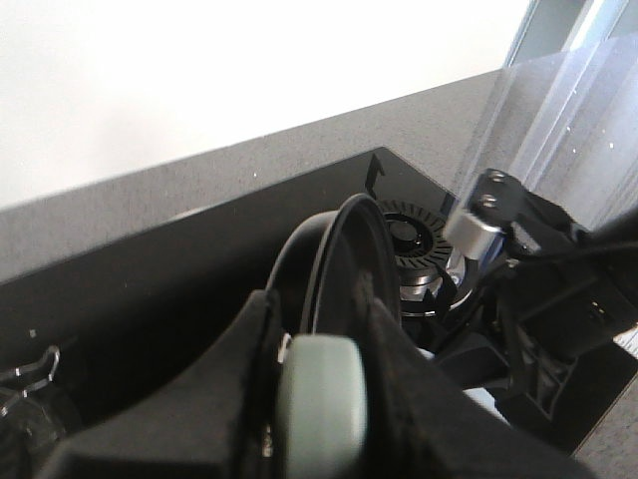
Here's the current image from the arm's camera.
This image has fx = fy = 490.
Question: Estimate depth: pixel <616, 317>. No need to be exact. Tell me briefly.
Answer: I'd say 0.26 meters.

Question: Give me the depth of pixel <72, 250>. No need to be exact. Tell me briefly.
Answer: Depth: 0.49 meters.

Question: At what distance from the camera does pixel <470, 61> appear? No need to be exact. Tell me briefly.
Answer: Approximately 0.91 meters.

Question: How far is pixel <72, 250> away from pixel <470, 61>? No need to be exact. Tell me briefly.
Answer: Estimated: 0.75 meters.

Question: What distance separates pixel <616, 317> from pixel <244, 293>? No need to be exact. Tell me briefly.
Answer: They're about 0.32 meters apart.

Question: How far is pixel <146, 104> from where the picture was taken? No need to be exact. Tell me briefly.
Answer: I'd say 0.54 meters.

